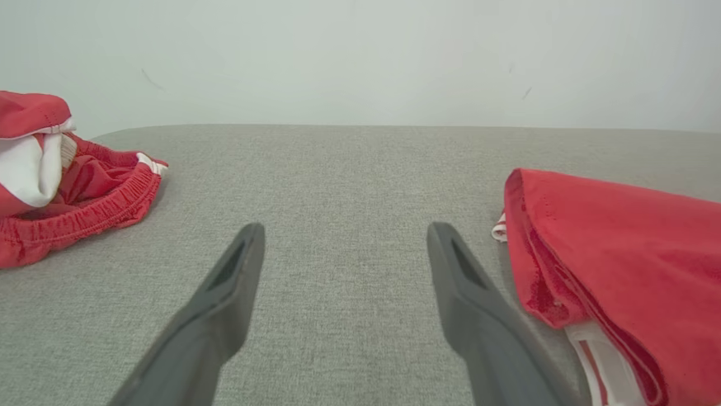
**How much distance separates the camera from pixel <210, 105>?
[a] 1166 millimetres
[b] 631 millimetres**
b

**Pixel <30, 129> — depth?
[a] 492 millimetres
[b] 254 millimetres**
b

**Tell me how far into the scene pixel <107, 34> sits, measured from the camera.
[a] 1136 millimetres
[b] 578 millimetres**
b

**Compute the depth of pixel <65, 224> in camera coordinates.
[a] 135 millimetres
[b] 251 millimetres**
b

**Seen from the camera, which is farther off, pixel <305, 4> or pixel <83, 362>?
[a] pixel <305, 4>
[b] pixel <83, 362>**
a

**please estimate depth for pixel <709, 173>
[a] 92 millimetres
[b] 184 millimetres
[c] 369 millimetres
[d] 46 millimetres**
c

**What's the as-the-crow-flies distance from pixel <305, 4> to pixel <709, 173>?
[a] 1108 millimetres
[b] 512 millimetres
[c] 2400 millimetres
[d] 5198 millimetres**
b

